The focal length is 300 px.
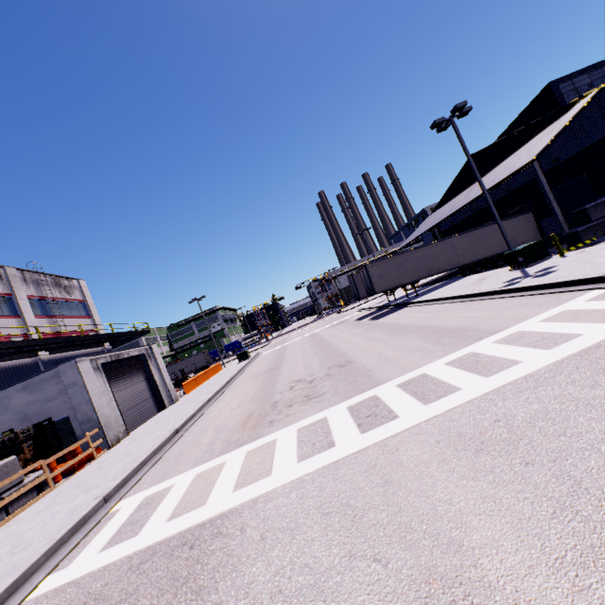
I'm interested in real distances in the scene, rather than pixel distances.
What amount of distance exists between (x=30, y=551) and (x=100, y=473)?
186 inches

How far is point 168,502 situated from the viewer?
6.75 metres

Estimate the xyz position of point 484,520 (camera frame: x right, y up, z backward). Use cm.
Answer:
(187, -224, -310)

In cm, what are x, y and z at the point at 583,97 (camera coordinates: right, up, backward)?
(1806, 1314, -1942)

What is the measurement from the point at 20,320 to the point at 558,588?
31208 millimetres

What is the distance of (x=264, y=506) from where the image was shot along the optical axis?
198 inches

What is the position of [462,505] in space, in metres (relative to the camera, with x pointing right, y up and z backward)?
(1.80, -2.28, -3.40)

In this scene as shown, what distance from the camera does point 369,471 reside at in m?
4.75

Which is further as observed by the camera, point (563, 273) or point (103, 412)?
point (103, 412)

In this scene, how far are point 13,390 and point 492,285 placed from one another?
24646 millimetres

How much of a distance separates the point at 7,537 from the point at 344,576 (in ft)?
34.6

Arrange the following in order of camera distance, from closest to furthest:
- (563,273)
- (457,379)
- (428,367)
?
(457,379), (428,367), (563,273)

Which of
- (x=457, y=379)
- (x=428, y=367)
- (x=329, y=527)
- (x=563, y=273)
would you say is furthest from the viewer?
(x=563, y=273)

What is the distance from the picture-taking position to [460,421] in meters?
5.05

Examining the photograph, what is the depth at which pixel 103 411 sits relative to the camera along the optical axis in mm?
15695

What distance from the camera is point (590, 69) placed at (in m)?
21.5

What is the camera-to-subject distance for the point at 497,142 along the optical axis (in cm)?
2678

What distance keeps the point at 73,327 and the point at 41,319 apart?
10.8 ft

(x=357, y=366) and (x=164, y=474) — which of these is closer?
(x=164, y=474)

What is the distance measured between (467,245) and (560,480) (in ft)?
86.5

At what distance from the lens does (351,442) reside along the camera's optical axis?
5906mm

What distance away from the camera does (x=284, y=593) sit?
128 inches

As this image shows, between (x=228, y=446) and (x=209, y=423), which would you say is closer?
(x=228, y=446)
